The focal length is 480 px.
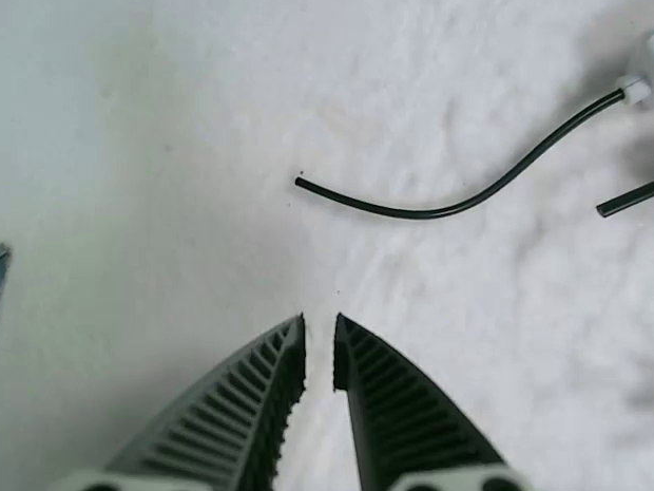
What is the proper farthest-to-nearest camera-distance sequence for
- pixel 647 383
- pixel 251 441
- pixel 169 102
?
pixel 169 102
pixel 647 383
pixel 251 441

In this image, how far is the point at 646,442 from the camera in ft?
0.48

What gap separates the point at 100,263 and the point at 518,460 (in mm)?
151

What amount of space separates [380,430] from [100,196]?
13.0 centimetres

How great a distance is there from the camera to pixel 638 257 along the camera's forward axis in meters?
0.15

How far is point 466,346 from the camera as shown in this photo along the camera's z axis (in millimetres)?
154

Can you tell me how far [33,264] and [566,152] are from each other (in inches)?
7.31

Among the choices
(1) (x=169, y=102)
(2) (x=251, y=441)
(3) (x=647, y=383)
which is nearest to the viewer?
(2) (x=251, y=441)

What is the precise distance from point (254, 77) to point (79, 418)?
131 mm

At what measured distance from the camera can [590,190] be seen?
0.15 m

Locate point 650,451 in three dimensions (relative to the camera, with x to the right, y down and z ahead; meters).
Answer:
(0.099, 0.063, 0.148)

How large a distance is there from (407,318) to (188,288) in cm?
7.4

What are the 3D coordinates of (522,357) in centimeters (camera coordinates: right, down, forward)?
(6.2, 3.5, 15.3)

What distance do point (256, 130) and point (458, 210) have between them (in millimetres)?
74

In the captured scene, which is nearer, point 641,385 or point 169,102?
point 641,385

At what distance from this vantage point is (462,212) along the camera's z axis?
158 millimetres

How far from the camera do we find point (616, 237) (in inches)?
6.03

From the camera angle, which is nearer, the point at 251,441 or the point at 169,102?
the point at 251,441

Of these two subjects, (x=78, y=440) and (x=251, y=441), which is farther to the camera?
(x=78, y=440)

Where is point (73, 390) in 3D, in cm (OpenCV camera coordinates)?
(-8.6, 4.9, 16.3)

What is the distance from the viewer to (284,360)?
111 mm

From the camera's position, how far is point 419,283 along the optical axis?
0.16 m

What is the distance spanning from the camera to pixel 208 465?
0.262 ft
